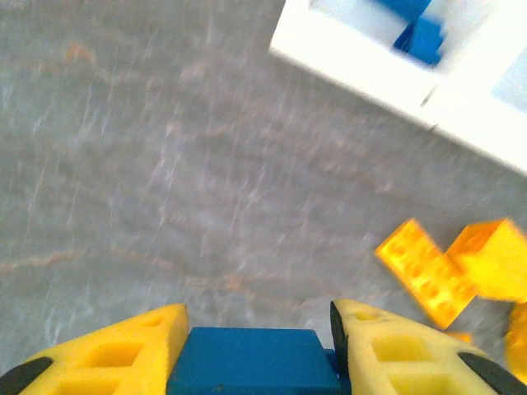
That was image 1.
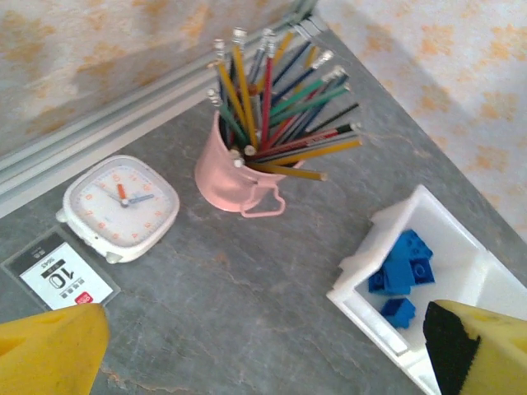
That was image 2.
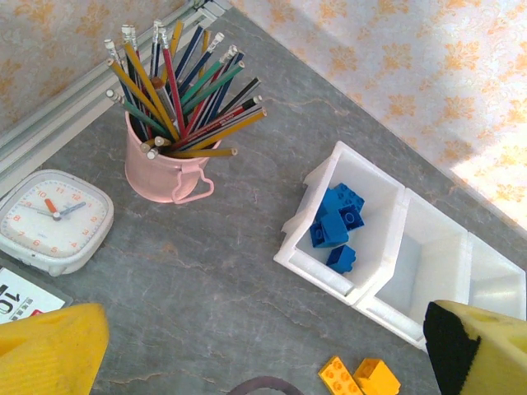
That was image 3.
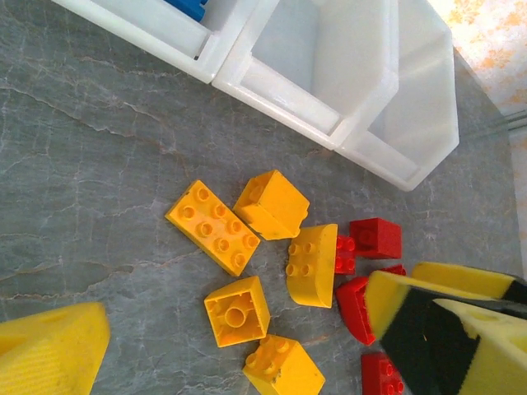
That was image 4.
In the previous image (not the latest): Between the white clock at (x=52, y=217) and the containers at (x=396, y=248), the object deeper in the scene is the containers.
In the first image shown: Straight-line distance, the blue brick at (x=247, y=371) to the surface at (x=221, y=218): 0.136 metres.
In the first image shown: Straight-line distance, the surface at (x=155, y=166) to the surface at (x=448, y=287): 0.203 metres.
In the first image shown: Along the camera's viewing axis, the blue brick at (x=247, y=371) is 0.072 metres out.
